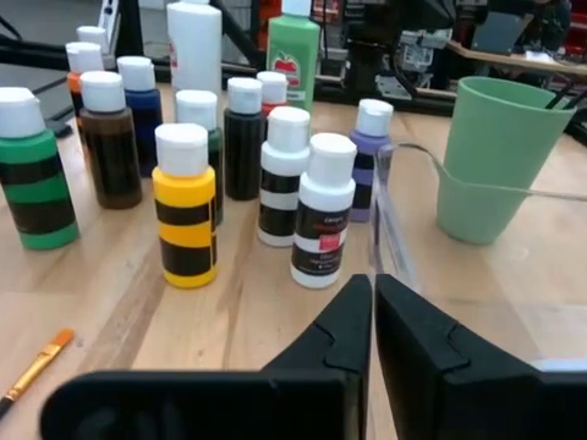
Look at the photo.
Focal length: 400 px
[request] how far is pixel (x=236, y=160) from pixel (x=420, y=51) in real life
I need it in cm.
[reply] 196 centimetres
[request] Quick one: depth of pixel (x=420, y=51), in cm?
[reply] 198 centimetres
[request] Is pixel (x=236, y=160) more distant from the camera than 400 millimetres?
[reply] no
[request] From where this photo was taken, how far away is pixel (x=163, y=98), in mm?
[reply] 573 millimetres
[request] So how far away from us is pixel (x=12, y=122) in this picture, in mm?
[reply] 239 millimetres
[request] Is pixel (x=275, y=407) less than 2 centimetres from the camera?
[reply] no
